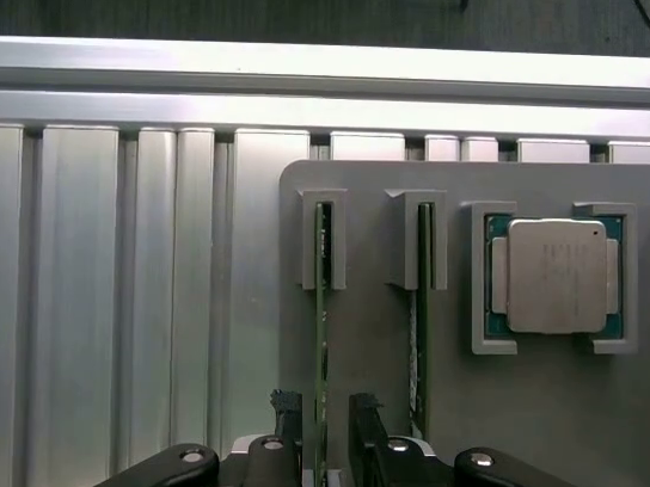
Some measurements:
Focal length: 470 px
| 3D distance between the ram seen at (320, 285) and the processor seen at (555, 276) | 8.9 cm |
| depth of pixel (534, 448) | 19.4 cm |
| 3D dist pixel (588, 275) to pixel (479, 208) | 4.8 cm |
| pixel (595, 214) range from camera | 18.5 cm |
| viewer distance to the ram seen at (320, 285) | 16.7 cm |
| depth at pixel (42, 50) | 18.6 cm |
| depth at the processor seen at (555, 276) | 18.1 cm |
